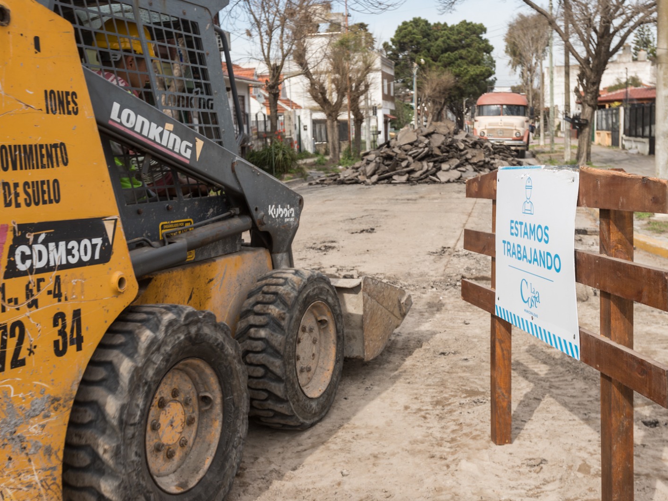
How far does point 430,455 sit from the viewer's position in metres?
3.84

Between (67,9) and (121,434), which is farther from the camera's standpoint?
(67,9)

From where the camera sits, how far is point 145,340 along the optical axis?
2735 mm

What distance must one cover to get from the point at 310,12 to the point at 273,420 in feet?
66.5

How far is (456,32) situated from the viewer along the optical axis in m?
75.4

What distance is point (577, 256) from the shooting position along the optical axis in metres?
3.01

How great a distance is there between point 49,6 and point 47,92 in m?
0.69

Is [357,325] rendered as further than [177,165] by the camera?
Yes

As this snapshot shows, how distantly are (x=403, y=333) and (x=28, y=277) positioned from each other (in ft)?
14.1

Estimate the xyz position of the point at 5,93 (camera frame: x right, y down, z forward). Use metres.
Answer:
(-1.09, -0.52, 2.36)

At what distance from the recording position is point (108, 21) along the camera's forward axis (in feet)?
11.4

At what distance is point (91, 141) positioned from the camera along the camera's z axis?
2717 mm

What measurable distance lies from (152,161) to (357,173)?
71.5 feet

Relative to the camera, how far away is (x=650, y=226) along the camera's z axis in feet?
38.2

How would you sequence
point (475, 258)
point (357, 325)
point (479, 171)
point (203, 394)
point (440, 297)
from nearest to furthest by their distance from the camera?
1. point (203, 394)
2. point (357, 325)
3. point (440, 297)
4. point (475, 258)
5. point (479, 171)

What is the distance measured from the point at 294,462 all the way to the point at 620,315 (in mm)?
1923

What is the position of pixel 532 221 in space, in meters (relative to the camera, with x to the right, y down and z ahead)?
(0.95, -0.14, 3.36)

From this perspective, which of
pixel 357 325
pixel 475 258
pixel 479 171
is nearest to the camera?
pixel 357 325

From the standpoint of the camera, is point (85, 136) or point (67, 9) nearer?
point (85, 136)

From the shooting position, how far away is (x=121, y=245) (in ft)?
9.17

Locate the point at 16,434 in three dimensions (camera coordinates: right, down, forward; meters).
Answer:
(-1.04, 0.60, 2.33)

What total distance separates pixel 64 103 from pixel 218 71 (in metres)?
1.70

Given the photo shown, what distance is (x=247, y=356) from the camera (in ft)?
12.8
